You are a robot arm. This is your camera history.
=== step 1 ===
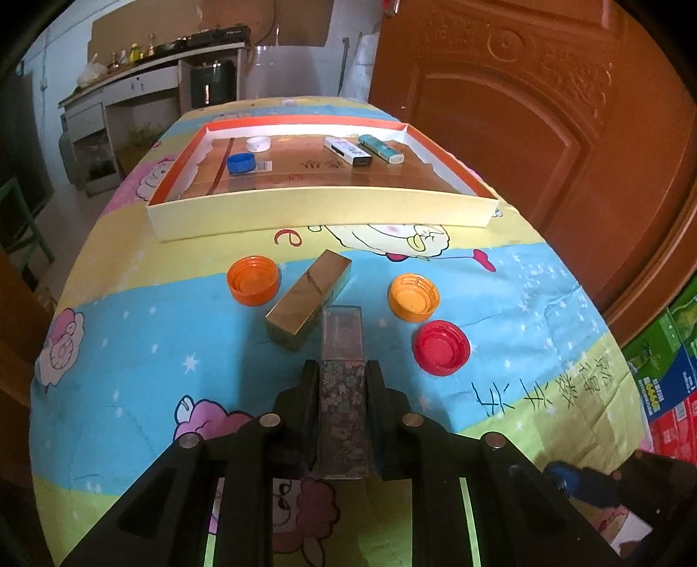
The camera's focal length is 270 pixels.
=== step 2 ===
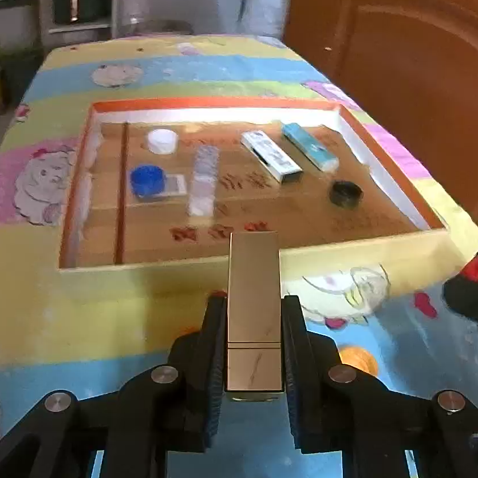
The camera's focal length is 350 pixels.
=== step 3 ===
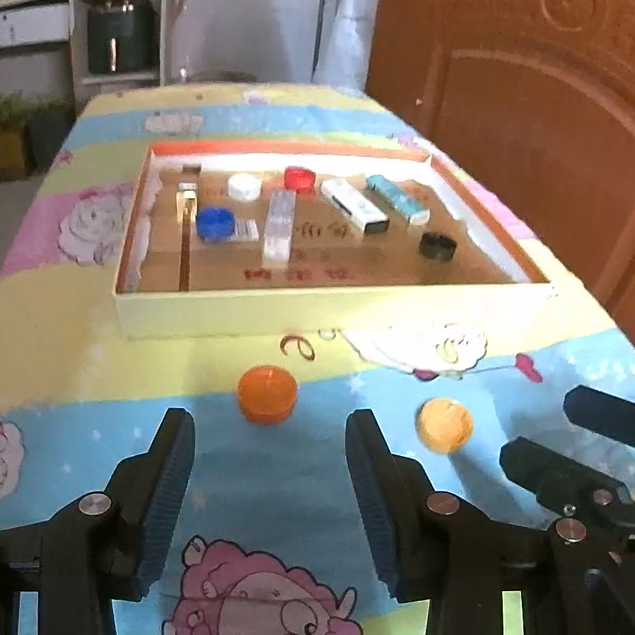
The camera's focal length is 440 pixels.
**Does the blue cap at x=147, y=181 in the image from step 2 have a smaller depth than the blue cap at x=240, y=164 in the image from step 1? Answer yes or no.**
no

